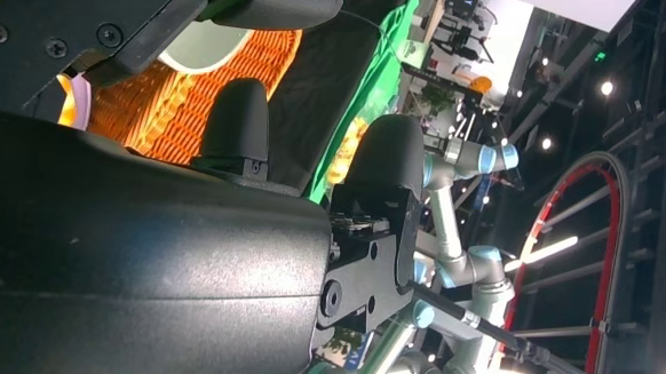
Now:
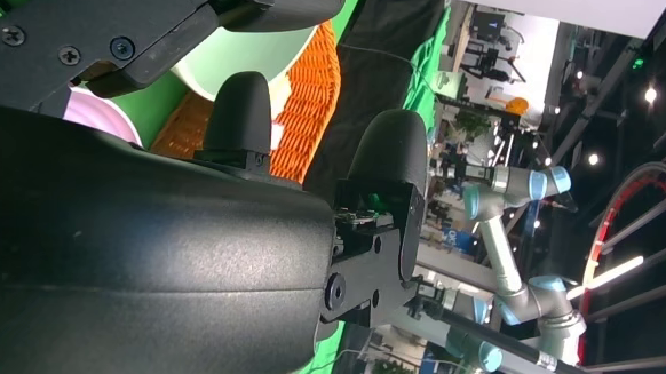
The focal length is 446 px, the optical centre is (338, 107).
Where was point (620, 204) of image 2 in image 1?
[565, 187]
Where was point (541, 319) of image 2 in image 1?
[475, 285]
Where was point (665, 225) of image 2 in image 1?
[601, 211]
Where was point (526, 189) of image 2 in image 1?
[476, 162]
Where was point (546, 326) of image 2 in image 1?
[479, 291]
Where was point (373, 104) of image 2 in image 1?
[338, 65]
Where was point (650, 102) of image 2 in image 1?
[606, 95]
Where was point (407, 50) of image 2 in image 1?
[378, 15]
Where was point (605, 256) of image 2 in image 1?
[544, 234]
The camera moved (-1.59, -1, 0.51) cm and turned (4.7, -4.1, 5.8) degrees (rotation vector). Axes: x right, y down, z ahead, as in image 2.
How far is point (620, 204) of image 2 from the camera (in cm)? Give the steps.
Match in image 1: (565, 187)
Lens distortion: small
Corrected for the turn = (565, 187) rotated by (-4.7, 4.1, -5.8) degrees = (620, 203)
Disparity in y = 203 - 204 = -1 px, too small to triangulate
Depth by eye ~ 471.6 cm
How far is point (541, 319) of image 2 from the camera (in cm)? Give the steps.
Match in image 1: (475, 285)
Lens distortion: small
Corrected for the turn = (475, 285) rotated by (-4.7, 4.1, -5.8) degrees = (537, 317)
Disparity in x = 537 - 541 = -4 px, too small to triangulate
Depth by eye ~ 142.2 cm
